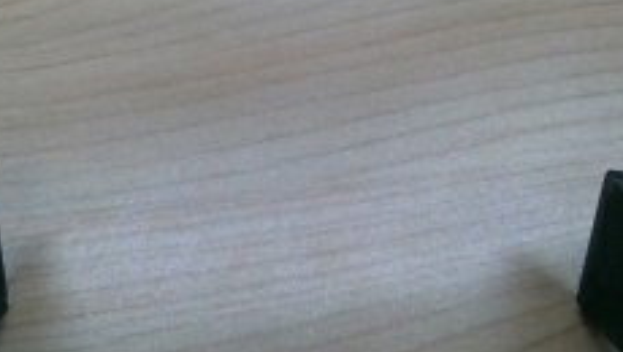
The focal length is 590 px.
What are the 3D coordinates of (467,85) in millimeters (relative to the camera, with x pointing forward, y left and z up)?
(122, -30, 18)

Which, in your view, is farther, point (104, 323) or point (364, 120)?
point (364, 120)

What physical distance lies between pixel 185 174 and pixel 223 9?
0.126ft

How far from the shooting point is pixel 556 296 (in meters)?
0.106

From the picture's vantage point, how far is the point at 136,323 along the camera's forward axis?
9.6cm

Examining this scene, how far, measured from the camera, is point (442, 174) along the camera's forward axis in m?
0.113

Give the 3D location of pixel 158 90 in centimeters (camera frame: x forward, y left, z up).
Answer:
(11.4, 3.0, 1.7)

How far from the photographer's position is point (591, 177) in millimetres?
117

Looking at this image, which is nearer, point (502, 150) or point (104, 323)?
point (104, 323)

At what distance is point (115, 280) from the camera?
9.8 centimetres

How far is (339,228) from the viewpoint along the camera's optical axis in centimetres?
10.7

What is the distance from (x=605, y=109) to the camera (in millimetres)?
123

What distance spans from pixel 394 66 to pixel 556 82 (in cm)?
3.2

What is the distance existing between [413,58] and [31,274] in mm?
84

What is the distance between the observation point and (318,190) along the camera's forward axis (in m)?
0.109

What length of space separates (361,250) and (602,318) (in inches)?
1.47

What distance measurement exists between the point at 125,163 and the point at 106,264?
0.019m

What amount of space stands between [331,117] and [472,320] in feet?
0.145

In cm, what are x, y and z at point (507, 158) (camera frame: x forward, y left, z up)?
(11.6, -3.6, 0.3)

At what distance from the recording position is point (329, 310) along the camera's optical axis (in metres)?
0.101
